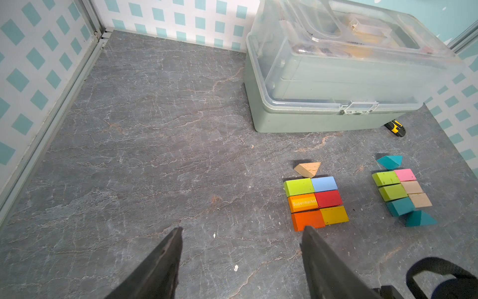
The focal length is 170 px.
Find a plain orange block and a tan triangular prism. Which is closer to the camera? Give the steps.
Plain orange block: at (311, 218), depth ≈ 32.9 cm
Tan triangular prism: at (307, 169), depth ≈ 36.4 cm
Comparison: 32.9 < 36.4
Closer: plain orange block
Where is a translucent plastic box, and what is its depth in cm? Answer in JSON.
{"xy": [347, 57], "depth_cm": 27.3}
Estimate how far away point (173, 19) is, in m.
0.506
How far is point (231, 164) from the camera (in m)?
0.364
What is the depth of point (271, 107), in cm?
31.2
